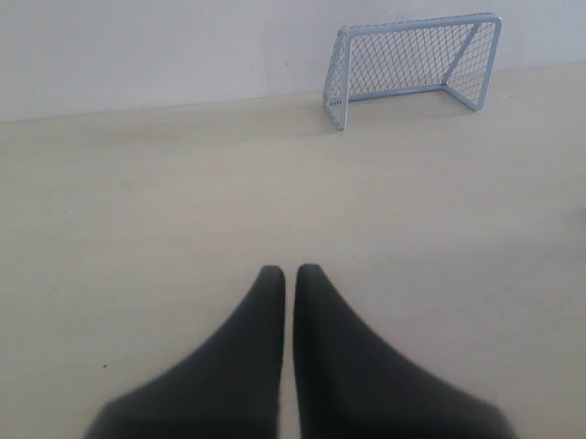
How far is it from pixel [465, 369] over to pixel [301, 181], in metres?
roughly 0.259 metres
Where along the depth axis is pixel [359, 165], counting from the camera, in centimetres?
roughly 51.7 centimetres
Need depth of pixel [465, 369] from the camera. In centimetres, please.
roughly 29.7 centimetres
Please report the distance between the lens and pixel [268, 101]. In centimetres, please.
roughly 69.3 centimetres
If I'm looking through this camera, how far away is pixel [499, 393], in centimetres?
roughly 28.3 centimetres
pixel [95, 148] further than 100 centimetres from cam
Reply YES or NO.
NO
